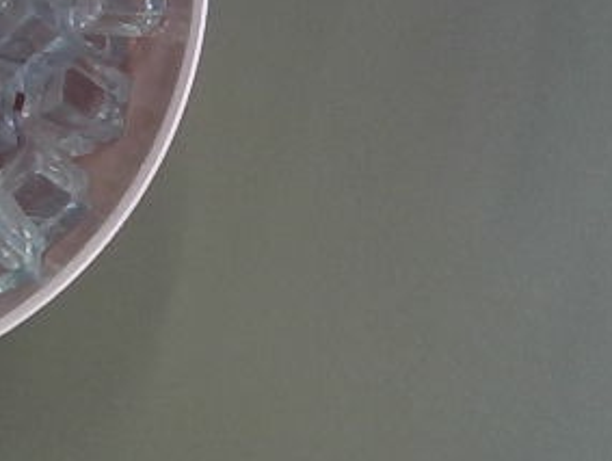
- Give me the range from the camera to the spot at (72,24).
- approximately 26.3 centimetres
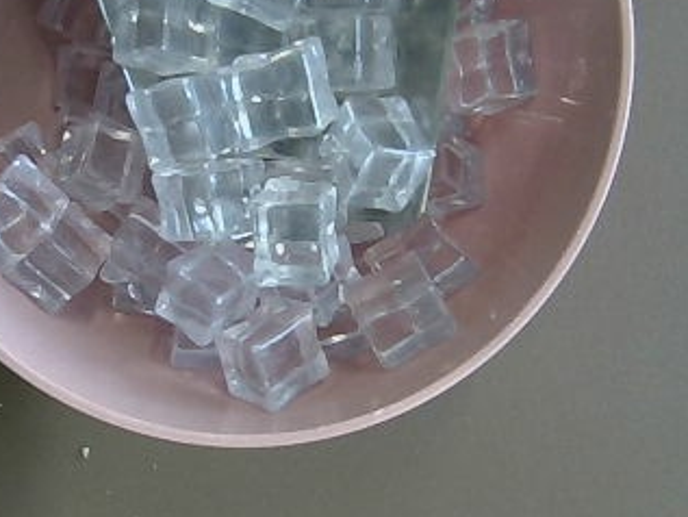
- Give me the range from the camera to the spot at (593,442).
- approximately 38.1 centimetres
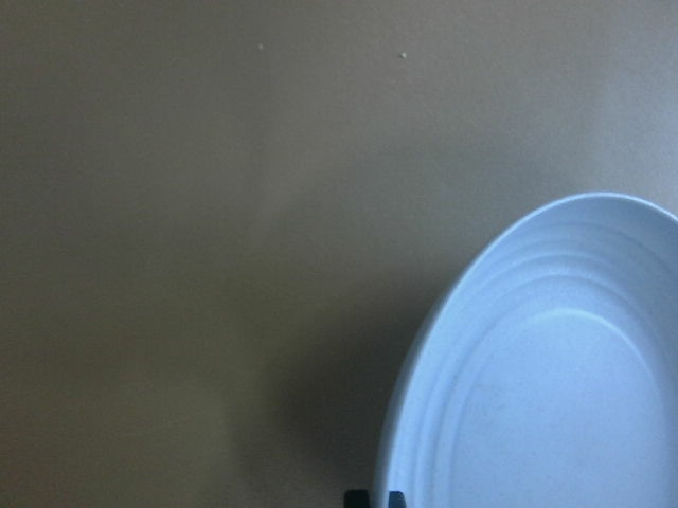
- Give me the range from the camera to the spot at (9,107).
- approximately 17.8 centimetres
